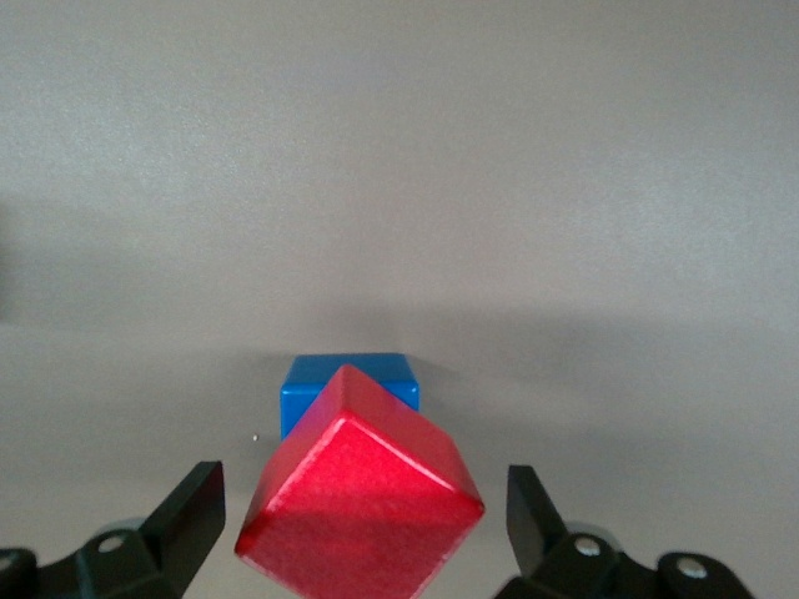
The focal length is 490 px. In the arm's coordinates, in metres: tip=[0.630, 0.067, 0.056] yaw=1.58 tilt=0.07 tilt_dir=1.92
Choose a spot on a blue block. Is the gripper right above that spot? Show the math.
Blue block: pixel (308, 374)
Spot straight below the gripper: (370, 477)
Gap right in the image ≈ -0.023 m
Gap up in the image ≈ 0.030 m
Image right, in the arm's axes = (cos(yaw), sin(yaw)) = (cos(1.58), sin(1.58)) = (-0.009, 1.000)
Image up, in the arm's axes = (-sin(yaw), cos(yaw)) = (-1.000, -0.009)
Move = gap right × image right + gap up × image up = -0.023 × (-0.009, 1.000) + 0.030 × (-1.000, -0.009) = (-0.030, -0.023) m
New position = tip + move = (0.630, 0.067) + (-0.030, -0.023) = (0.600, 0.044) m
Distance to move = √((-0.030)² + (-0.023)²) = 0.038 m
Lined up (within 0.02 m)? 0.038 ≥ 0.02, so no
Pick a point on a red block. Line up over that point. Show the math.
Red block: pixel (367, 502)
Spot straight below the gripper: (370, 477)
Gap right in the image ≈ -0.001 m
Gap up in the image ≈ 0.012 m (as if seen from straight overhead; perspective puts the point's pixel below the landing spot)
Image right, in the arm's axes = (cos(yaw), sin(yaw)) = (cos(1.58), sin(1.58)) = (-0.009, 1.000)
Image up, in the arm's axes = (-sin(yaw), cos(yaw)) = (-1.000, -0.009)
Move = gap right × image right + gap up × image up = -0.001 × (-0.009, 1.000) + 0.012 × (-1.000, -0.009) = (-0.012, -0.001) m
New position = tip + move = (0.630, 0.067) + (-0.012, -0.001) = (0.618, 0.066) m
Distance to move = √((-0.012)² + (-0.001)²) = 0.012 m
Lined up before moving (within 0.02 m)? 0.012 < 0.02, so yes
